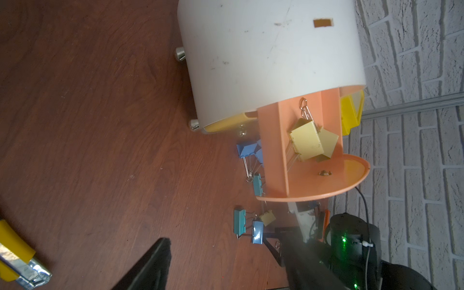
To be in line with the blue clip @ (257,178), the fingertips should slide 7 centimetres to the right.
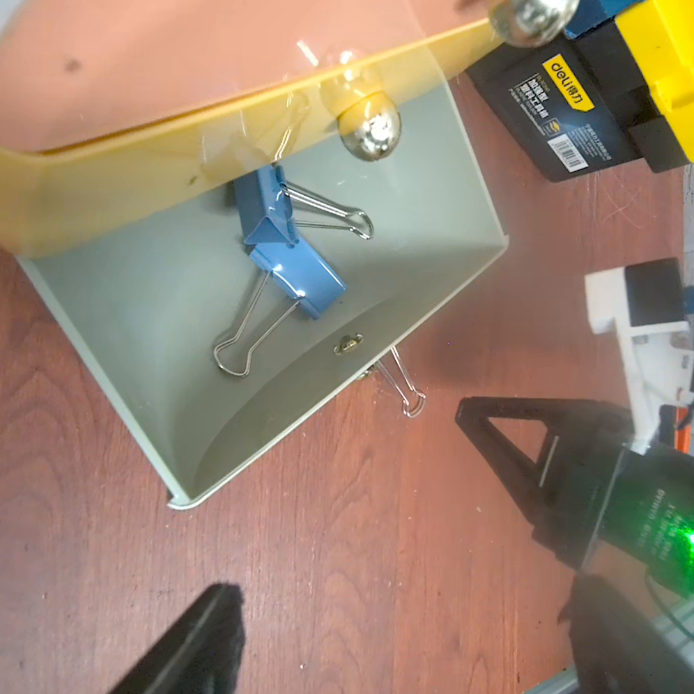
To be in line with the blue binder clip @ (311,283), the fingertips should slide 6 centimetres to the left.
